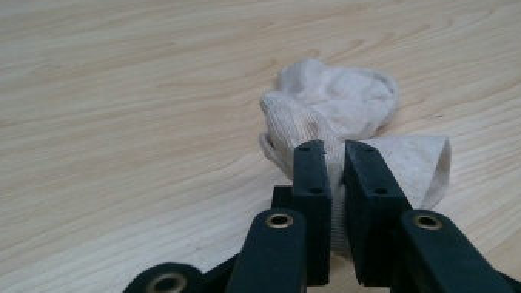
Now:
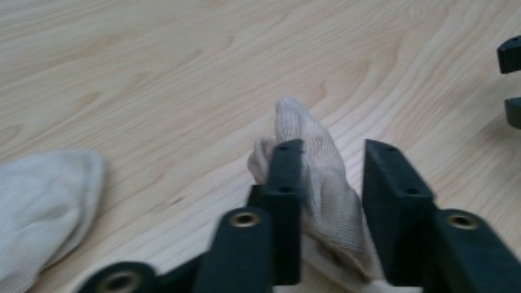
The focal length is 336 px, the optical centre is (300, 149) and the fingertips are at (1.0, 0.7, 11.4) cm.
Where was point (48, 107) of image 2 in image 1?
[332, 42]
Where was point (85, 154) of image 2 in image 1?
[378, 73]
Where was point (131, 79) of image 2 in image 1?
[383, 35]
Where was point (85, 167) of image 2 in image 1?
[383, 80]
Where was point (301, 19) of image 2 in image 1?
[506, 15]
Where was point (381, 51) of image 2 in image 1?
out of view
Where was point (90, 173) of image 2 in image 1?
[388, 84]
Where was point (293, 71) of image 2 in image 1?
[507, 52]
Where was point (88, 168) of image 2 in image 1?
[385, 82]
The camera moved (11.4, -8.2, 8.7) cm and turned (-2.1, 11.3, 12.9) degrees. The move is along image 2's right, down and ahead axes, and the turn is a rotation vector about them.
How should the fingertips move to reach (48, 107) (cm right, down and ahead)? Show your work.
Match in image 1: (332, 42)
Lens distortion: small
With the camera's turn undone = (332, 42) rotated by (2.1, -11.3, -12.9) degrees = (239, 30)
Disparity in x = 239 - 48 = 191 px
Pixels from centre = 239 - 300 = -61 px
Depth = (focal length · move right - pixels from centre · move ahead) / disparity = (336 · 11.4 - (-61) · 8.7) / 191 = (3830.4 - (-530.7)) / 191 = 4361.1 / 191 = 22.8 cm
Right of the camera ≈ -17.3 cm
Down from the camera ≈ -2.9 cm
Offset = (right, down, depth) - fingertips = (-17.3, -2.9, 22.8) - (1.0, 0.7, 11.4) = (-18.3, -3.6, 11.4) cm
Between the fingers? no
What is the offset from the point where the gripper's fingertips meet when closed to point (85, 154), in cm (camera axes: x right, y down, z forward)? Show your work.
Match in image 1: (378, 73)
Lens distortion: small
With the camera's turn undone = (378, 73) rotated by (2.1, -11.3, -12.9) degrees = (291, 54)
Disparity in x = 291 - 85 = 206 px
Pixels from centre = 291 - 300 = -9 px
Depth = (focal length · move right - pixels from centre · move ahead) / disparity = (336 · 11.4 - (-9) · 8.7) / 206 = (3830.4 - (-78.3)) / 206 = 3908.7 / 206 = 19.0 cm
Right of the camera = (x - centre x) · depth / focal length = (85 - 300) · 19.0 / 336 = -12.2 cm
Down from the camera = (y - centre y) · depth / focal length = (154 - 149) · 19.0 / 336 = 0.3 cm
Offset = (right, down, depth) - fingertips = (-12.2, 0.3, 19.0) - (1.0, 0.7, 11.4) = (-13.2, -0.4, 7.6) cm
Between the fingers? no
